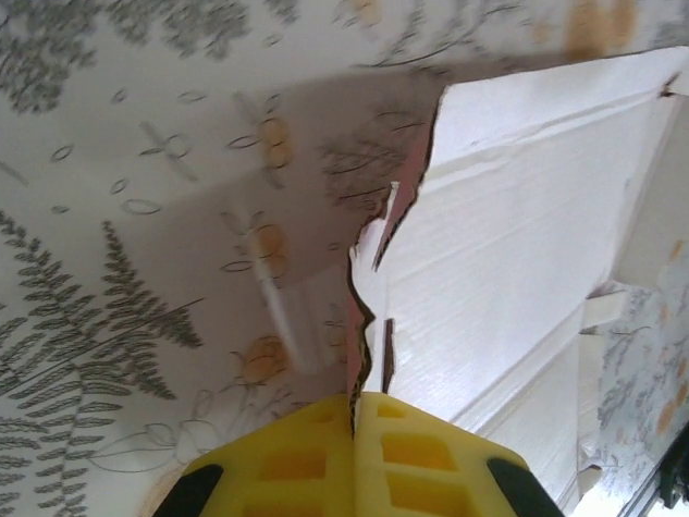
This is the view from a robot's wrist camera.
Prompt: How far into the scene is pixel column 172, row 474, counting from the camera?
Response: 14.5 cm or so.

Prompt: How far into the scene is pixel column 277, row 201, counting from the camera?
Response: 14.9 cm or so.

Prompt: How far into the scene is pixel column 82, row 56, counting from the camera?
Response: 11.0 cm or so.

Prompt: How far into the scene is pixel column 198, row 247, counting from the camera?
Response: 13.6 cm or so.

